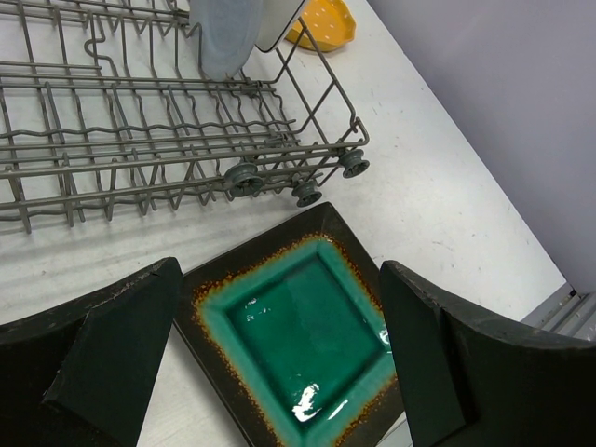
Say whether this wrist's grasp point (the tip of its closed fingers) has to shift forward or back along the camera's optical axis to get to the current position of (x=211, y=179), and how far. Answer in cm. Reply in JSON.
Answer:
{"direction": "forward", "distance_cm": 16.4}

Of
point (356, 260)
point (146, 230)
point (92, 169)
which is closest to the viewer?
point (92, 169)

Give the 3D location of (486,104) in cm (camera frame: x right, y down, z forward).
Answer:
(35.6, -22.3, 66.0)

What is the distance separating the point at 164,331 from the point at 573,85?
2.270 feet

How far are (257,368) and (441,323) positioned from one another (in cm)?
24.5

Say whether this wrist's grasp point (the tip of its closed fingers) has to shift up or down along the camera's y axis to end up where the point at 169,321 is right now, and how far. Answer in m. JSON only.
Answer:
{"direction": "down", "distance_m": 0.020}

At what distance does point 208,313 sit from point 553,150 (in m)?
0.61

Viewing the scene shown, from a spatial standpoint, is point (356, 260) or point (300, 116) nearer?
point (356, 260)

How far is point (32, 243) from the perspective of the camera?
286mm

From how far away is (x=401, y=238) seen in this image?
46.8 centimetres

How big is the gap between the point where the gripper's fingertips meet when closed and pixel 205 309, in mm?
178

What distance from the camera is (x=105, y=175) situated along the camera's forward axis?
33.4 cm

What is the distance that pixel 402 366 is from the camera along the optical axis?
0.12 meters

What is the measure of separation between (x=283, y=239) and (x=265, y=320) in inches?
3.22

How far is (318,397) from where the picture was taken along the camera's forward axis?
0.32 metres

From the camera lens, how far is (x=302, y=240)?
1.234 feet

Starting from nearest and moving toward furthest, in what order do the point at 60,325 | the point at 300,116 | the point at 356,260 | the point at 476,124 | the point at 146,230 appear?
the point at 60,325, the point at 146,230, the point at 356,260, the point at 300,116, the point at 476,124

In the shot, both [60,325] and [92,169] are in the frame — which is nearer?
[60,325]

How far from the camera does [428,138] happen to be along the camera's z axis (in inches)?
23.85

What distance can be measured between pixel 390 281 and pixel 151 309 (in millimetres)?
84

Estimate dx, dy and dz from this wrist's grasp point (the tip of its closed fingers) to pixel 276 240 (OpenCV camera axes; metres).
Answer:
(-0.009, -0.003, 0.211)

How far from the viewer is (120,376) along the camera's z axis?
10.1cm

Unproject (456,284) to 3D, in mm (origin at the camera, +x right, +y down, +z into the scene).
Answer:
(216, 75, 473)

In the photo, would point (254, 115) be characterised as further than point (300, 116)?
No

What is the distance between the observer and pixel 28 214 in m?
0.29

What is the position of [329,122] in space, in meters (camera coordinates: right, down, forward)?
(0.054, -0.147, 0.513)

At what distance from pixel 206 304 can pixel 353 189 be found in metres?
0.25
